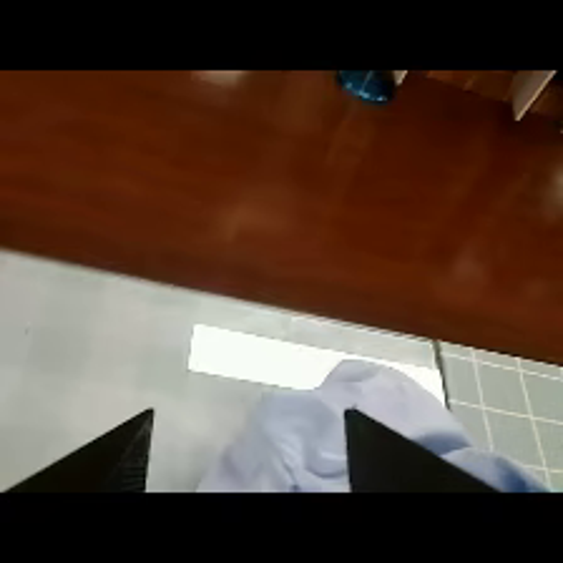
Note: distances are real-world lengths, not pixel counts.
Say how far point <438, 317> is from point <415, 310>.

approx 25 mm

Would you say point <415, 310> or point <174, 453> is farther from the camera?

Point <415, 310> is further away.

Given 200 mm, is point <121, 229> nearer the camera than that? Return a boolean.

false

